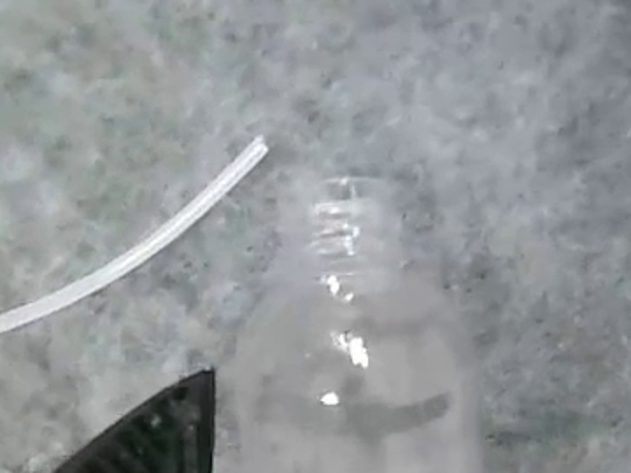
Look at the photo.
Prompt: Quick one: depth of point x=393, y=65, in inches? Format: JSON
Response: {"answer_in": 6}

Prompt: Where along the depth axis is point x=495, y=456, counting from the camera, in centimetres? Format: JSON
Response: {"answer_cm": 17}

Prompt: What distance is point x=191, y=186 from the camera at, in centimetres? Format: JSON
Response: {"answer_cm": 15}

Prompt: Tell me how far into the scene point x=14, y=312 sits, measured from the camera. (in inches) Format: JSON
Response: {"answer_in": 6}

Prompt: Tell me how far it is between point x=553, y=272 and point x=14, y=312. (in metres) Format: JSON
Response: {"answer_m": 0.11}

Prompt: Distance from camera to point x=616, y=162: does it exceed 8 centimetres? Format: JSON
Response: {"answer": true}

